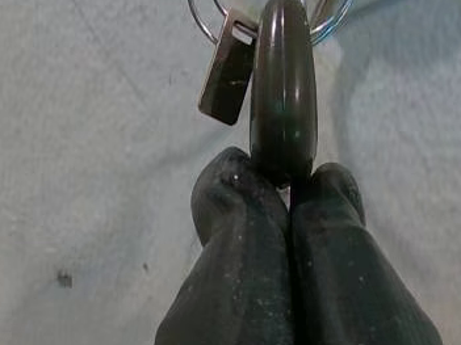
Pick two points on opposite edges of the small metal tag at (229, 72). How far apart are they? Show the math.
Real size ≈ 2.5 cm
Endpoints: (215, 119), (247, 17)
Size in the image = √((247 − 215)² + (119 − 17)²) = 107 px
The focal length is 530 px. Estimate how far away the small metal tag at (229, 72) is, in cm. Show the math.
Distance from the camera = focal length × real size / size in the image = 530 × 2.5 / 107 = 12.4 cm
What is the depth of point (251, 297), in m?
0.065
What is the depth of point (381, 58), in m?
0.133
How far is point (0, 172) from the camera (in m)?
0.213
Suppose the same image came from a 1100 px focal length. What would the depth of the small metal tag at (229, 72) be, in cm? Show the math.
Distance from the camera = focal length × real size / size in the image = 1100 × 2.5 / 107 = 25.7 cm
